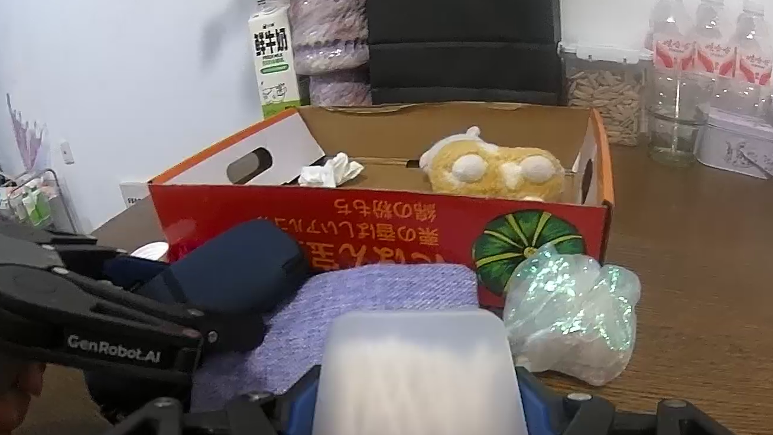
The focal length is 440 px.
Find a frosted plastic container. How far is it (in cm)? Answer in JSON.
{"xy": [417, 411], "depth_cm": 10.7}
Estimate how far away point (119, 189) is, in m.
1.15
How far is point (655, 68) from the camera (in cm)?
44.5
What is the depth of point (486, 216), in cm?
21.7
